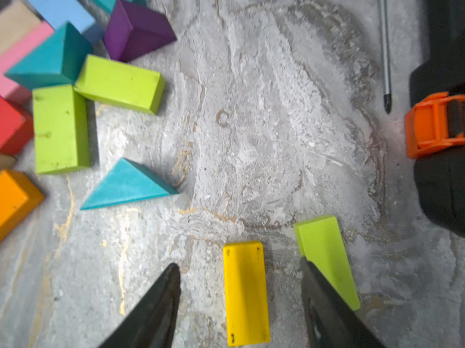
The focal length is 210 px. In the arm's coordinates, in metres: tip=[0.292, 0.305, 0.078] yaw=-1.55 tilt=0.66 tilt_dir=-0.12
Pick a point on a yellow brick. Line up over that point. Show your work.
Yellow brick: at (246, 293)
Going straight down, the gripper lands at: (235, 247)
Gap right in the picture ≈ 0.008 m
Gap up in the picture ≈ -0.028 m
Picture right, in the arm's axes = (cos(yaw), sin(yaw)) = (cos(-1.55), sin(-1.55)) = (0.021, -1.000)
Picture up, in the arm's axes = (-sin(yaw), cos(yaw)) = (1.000, 0.021)
Move = gap right * picture right + gap up * picture up = 0.008 * (0.021, -1.000) + (-0.028) * (1.000, 0.021) = (-0.028, -0.009) m
New position = tip + move = (0.292, 0.305) + (-0.028, -0.009) = (0.264, 0.296) m
Distance to move = sqrt((-0.028)^2 + (-0.009)^2) = 0.029 m
Lined up before the move (within 0.02 m)? 0.029 >= 0.02, so no
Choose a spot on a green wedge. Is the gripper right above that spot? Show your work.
Green wedge: at (325, 254)
Going straight down, the gripper lands at: (235, 247)
Gap right in the picture ≈ 0.065 m
Gap up in the picture ≈ -0.005 m
Picture right, in the arm's axes = (cos(yaw), sin(yaw)) = (cos(-1.55), sin(-1.55)) = (0.021, -1.000)
Picture up, in the arm's axes = (-sin(yaw), cos(yaw)) = (1.000, 0.021)
Move = gap right * picture right + gap up * picture up = 0.065 * (0.021, -1.000) + (-0.005) * (1.000, 0.021) = (-0.004, -0.065) m
New position = tip + move = (0.292, 0.305) + (-0.004, -0.065) = (0.288, 0.240) m
Distance to move = sqrt((-0.004)^2 + (-0.065)^2) = 0.065 m
Lined up (within 0.02 m)? 0.065 >= 0.02, so no
